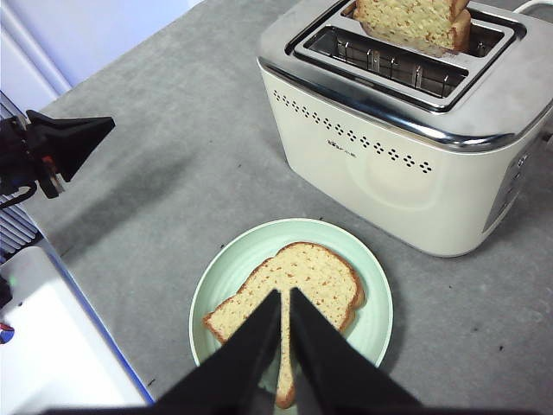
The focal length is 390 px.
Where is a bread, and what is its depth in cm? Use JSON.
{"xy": [438, 22], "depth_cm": 31.9}
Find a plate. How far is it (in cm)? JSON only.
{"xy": [260, 242], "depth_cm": 44.3}
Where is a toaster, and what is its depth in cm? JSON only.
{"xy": [417, 137], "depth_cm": 27.7}
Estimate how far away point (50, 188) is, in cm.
43.0
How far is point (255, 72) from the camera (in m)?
0.649
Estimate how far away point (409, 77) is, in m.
0.341
